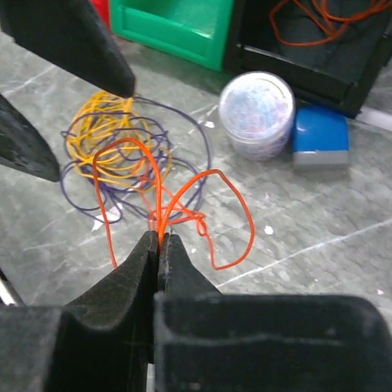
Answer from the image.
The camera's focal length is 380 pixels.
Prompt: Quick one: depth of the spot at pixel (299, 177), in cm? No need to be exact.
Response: About 33 cm

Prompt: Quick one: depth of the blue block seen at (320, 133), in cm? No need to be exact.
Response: About 31 cm

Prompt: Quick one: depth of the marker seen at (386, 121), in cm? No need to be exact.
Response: About 31 cm

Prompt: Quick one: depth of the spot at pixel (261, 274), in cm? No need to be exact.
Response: About 32 cm

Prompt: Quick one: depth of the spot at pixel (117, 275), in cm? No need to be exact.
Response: About 10 cm

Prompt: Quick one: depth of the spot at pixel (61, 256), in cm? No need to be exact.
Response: About 37 cm

